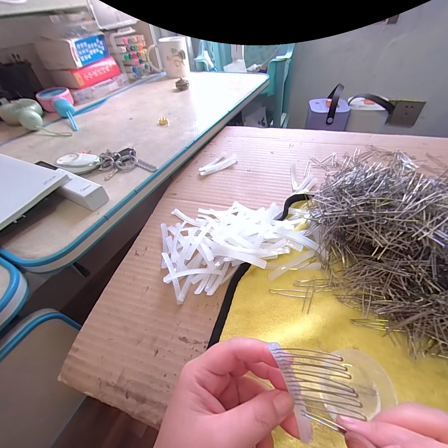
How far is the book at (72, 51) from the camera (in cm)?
62.2
